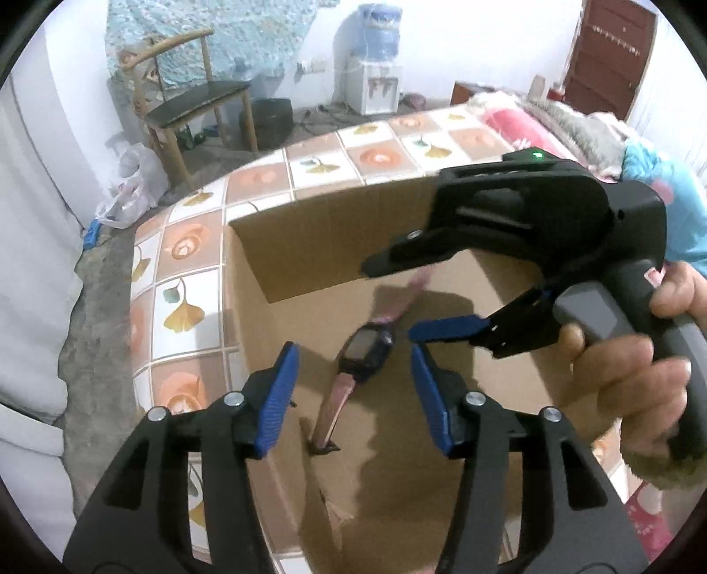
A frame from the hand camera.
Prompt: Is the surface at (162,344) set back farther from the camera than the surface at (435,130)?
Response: No.

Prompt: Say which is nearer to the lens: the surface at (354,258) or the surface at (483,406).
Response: The surface at (483,406).

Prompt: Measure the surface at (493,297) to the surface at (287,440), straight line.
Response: Roughly 24.2 cm.

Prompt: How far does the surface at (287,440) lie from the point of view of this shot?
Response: Roughly 13.4 cm.

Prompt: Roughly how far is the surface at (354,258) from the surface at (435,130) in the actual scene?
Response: Roughly 35.4 cm.

